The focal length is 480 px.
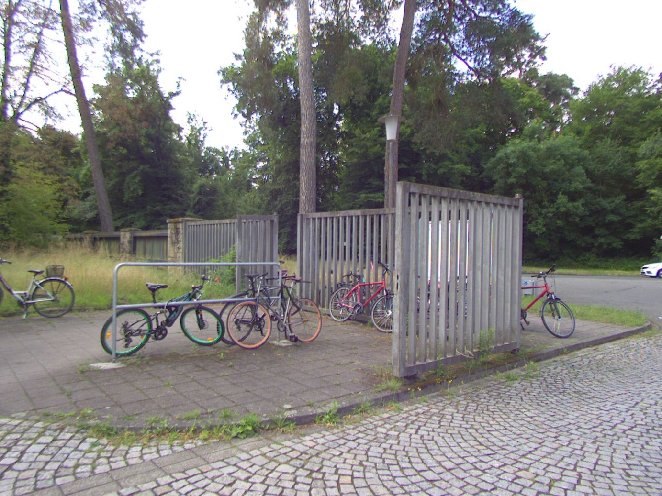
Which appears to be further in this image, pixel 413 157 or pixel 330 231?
pixel 413 157

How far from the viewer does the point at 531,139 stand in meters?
39.9

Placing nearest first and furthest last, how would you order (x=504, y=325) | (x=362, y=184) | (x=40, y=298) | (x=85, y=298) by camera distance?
(x=504, y=325), (x=40, y=298), (x=85, y=298), (x=362, y=184)

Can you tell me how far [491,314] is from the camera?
258 inches

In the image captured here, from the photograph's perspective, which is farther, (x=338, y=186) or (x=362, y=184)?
(x=338, y=186)

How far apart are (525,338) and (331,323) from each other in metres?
3.37

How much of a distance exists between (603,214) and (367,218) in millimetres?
42637

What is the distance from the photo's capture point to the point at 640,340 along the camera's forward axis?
9218mm

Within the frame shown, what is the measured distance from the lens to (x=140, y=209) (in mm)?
46229

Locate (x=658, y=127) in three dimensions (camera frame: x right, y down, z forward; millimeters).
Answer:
(31803, -11278, 48661)

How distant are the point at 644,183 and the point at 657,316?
3517cm

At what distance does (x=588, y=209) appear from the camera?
43.8 metres

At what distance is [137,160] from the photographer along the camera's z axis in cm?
5059

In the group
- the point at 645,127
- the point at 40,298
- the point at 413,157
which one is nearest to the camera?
the point at 40,298

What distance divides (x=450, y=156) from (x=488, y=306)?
35.1 meters

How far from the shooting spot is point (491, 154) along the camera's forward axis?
45.7m

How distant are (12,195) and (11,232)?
2.10 meters

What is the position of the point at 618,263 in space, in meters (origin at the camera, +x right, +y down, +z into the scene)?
(24.91, 1.27, 43.09)

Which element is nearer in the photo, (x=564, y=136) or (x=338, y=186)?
(x=564, y=136)

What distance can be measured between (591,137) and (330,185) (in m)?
26.3

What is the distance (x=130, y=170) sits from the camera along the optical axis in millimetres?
48886

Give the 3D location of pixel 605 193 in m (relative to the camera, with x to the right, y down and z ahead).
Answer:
(25.19, -4.77, 45.65)

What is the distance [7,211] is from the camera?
23531 mm
